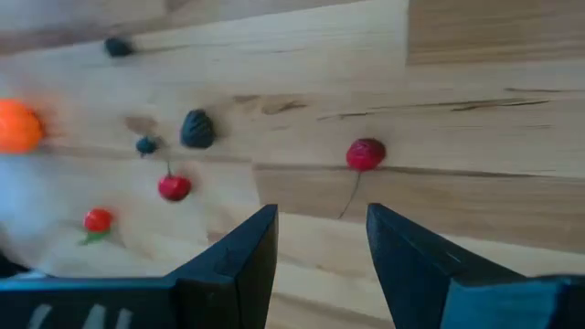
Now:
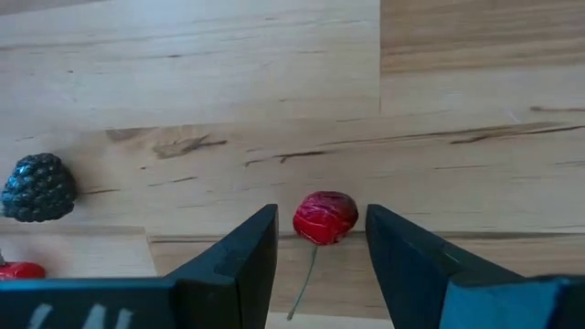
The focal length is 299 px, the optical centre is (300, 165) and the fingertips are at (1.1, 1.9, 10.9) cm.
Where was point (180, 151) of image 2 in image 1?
[277, 110]
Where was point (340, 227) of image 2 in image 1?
[374, 159]
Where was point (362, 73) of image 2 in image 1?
[394, 64]
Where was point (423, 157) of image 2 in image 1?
[433, 119]
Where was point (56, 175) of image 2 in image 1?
[206, 123]
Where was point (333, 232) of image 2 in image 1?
[369, 161]
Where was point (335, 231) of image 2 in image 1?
[370, 161]
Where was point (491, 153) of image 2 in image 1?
[479, 118]
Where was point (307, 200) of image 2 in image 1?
[354, 144]
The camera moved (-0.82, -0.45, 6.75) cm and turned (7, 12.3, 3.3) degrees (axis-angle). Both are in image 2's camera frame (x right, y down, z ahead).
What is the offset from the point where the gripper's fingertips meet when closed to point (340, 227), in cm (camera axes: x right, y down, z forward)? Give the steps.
Match in image 1: (374, 159)
Lens distortion: small
Corrected for the turn = (374, 159) rotated by (-7, -12.3, -3.3) degrees = (309, 193)
Disparity in y = 193 - 227 = -34 px
Pixels from centre = 193 - 165 = 28 px
Depth = (focal length * move down - pixels from centre * move ahead) / disparity = (299 * (-0.45) - 28 * 6.75) / (-34) = (-134.55 - 189) / (-34) = -323.55 / (-34) = 9.5 cm
Right of the camera = (x - centre x) * depth / focal length = (340 - 300) * 9.5 / 299 = 1.3 cm
Down from the camera = (y - centre y) * depth / focal length = (227 - 165) * 9.5 / 299 = 2.0 cm
Offset = (right, down, depth) - fingertips = (1.3, 2.0, 9.5) - (1.1, 1.9, 10.9) = (0.2, 0.1, -1.4) cm
Is that point where the fingertips would close? yes
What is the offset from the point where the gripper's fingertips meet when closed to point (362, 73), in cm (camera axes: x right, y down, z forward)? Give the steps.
Match in image 1: (394, 64)
Lens distortion: small
Corrected for the turn = (394, 64) rotated by (-7, -12.3, -3.3) degrees = (321, 103)
Disparity in x = 321 - 362 = -41 px
Pixels from centre = 321 - 300 = 21 px
Depth = (focal length * move right - pixels from centre * move ahead) / disparity = (299 * (-0.82) - 21 * 6.75) / (-41) = (-245.18 - 141.75) / (-41) = -386.93 / (-41) = 9.4 cm
Right of the camera = (x - centre x) * depth / focal length = (362 - 300) * 9.4 / 299 = 1.9 cm
Down from the camera = (y - centre y) * depth / focal length = (73 - 165) * 9.4 / 299 = -2.9 cm
Offset = (right, down, depth) - fingertips = (1.9, -2.9, 9.4) - (1.1, 1.9, 10.9) = (0.8, -4.8, -1.5) cm
Is that point where the fingertips would close? no
